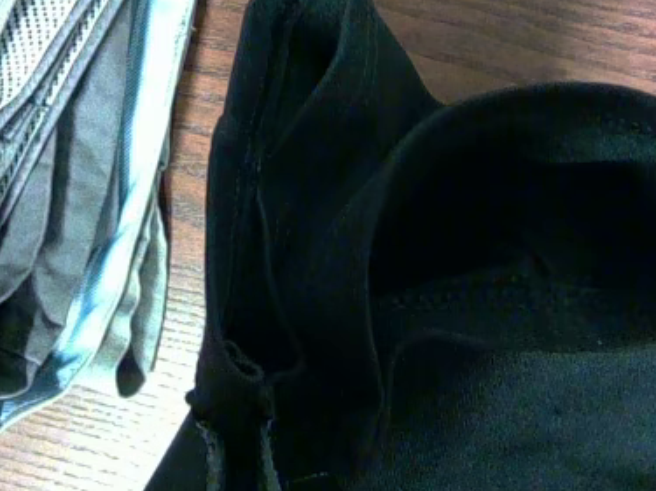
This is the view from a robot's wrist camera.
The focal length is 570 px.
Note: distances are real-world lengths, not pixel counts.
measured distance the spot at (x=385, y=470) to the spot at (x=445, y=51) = 0.13 m
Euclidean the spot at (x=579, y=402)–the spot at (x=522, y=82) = 0.10 m
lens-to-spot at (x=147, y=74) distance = 0.16 m
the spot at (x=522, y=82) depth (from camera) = 0.19 m
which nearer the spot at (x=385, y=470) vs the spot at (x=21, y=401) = the spot at (x=21, y=401)
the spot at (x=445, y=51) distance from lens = 0.18 m
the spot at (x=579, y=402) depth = 0.18 m
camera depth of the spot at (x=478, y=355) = 0.18 m
